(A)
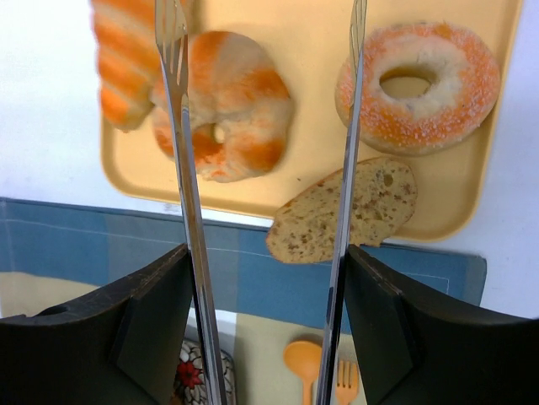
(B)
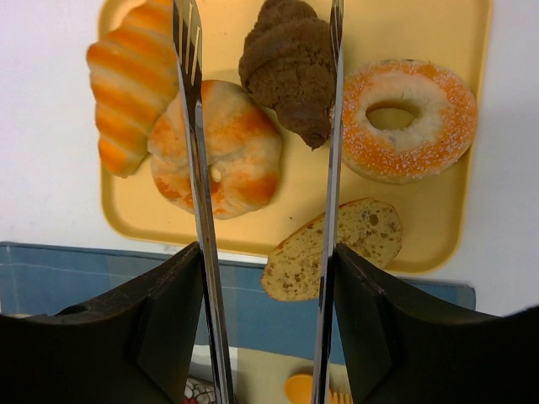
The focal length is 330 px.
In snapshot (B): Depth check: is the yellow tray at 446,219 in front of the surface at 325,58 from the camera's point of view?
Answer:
no
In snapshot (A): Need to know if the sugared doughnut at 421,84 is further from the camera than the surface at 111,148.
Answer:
no
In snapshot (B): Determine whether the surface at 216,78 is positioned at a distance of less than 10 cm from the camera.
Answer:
no
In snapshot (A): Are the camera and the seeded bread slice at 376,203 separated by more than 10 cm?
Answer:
yes
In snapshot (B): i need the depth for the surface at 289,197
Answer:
27.3 cm
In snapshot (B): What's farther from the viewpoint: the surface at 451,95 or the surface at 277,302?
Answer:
the surface at 277,302
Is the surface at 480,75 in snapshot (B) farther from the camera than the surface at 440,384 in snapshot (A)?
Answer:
yes
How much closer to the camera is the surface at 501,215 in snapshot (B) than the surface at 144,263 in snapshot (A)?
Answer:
7.6 cm
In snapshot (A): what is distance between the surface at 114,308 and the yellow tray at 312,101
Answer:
21.4 cm
